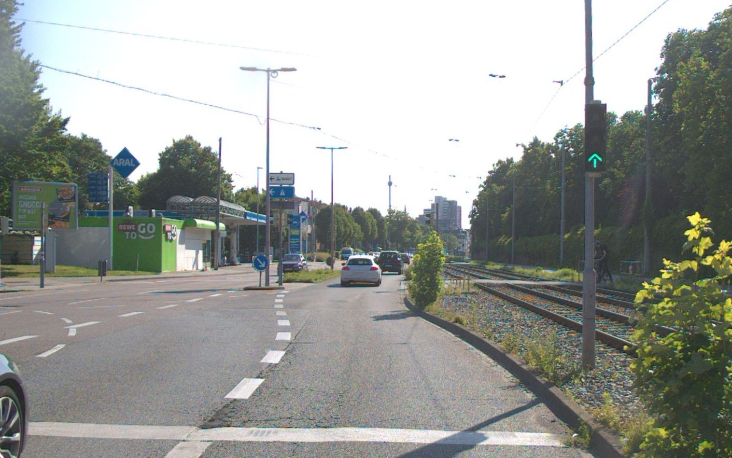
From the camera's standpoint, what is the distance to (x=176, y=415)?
8047 mm

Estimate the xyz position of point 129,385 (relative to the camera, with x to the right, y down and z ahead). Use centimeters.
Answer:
(-271, 171, 974)

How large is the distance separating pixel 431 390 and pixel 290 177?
28199 millimetres

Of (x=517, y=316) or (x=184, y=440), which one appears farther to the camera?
(x=517, y=316)

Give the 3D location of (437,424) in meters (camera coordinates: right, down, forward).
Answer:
(0.66, 1.72, 7.66)

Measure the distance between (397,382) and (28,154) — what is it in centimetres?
4632

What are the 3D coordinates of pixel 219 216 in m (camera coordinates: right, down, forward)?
(-12.63, -1.04, 72.99)

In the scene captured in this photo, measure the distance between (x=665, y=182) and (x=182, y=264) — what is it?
36.4 metres

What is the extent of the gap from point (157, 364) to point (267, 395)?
112 inches

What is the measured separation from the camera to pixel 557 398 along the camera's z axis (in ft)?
28.1

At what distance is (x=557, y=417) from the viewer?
317 inches

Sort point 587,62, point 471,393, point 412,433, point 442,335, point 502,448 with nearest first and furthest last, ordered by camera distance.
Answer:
point 502,448 → point 412,433 → point 471,393 → point 587,62 → point 442,335

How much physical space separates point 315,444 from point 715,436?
11.2 feet

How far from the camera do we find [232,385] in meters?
9.85

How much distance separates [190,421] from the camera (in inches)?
303

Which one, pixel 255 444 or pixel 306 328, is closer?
pixel 255 444

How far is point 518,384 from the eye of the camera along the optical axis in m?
10.1

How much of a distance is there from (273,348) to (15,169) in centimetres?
4947

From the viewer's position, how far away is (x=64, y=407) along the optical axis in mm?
8222

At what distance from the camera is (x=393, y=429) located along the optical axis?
293 inches

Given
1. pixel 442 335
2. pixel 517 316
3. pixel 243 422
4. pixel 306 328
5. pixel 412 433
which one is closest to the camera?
pixel 412 433

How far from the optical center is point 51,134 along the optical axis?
174 feet

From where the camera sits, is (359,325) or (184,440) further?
(359,325)
